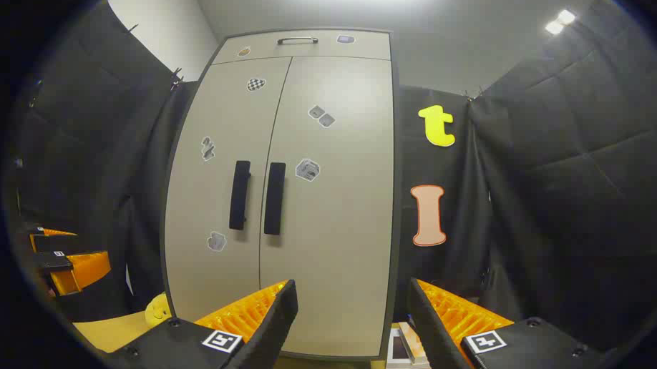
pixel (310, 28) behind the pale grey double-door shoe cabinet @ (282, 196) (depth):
12.1 centimeters.
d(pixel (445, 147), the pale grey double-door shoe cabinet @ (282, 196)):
89.6 centimeters.
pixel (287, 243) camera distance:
41.3 centimeters.
